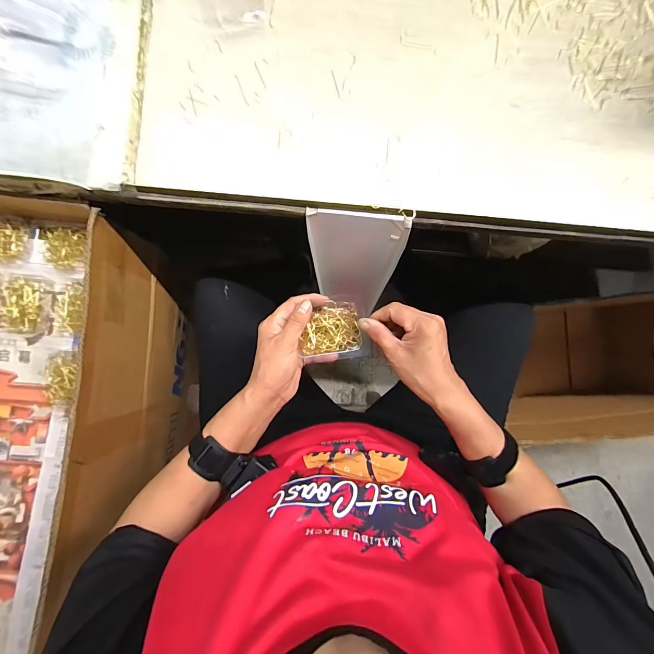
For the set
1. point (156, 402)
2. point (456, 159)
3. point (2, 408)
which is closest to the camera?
point (456, 159)

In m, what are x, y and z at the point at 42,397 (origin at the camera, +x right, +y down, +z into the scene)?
(-0.350, 0.088, 0.416)

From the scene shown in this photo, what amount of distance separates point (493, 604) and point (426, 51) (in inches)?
20.25

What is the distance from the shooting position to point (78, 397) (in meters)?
0.364

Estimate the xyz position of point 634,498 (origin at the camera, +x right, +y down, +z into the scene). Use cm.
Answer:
(113.1, 62.9, 116.5)

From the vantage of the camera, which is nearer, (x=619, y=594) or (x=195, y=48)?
(x=619, y=594)

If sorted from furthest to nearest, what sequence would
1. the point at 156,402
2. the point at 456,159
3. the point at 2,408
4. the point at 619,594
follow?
1. the point at 156,402
2. the point at 2,408
3. the point at 456,159
4. the point at 619,594

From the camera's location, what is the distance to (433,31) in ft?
1.199

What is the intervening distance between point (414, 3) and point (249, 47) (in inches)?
7.45

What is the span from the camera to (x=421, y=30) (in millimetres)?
366

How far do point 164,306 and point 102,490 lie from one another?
0.906ft

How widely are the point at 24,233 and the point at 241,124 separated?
31.2 cm

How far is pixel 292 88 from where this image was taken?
0.362 metres

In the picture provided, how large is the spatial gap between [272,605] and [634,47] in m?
0.644

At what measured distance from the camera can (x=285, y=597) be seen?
0.221 meters

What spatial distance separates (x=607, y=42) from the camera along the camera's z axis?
36.3 cm

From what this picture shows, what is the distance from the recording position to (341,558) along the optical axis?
0.239m

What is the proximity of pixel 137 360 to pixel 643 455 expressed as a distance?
1584 millimetres

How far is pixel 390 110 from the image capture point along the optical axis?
1.174ft

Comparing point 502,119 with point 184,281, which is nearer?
point 502,119

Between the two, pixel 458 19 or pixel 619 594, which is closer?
pixel 619 594

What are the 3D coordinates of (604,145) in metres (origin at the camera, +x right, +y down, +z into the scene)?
(0.310, -0.203, 0.360)

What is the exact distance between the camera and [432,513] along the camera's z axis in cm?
27.7
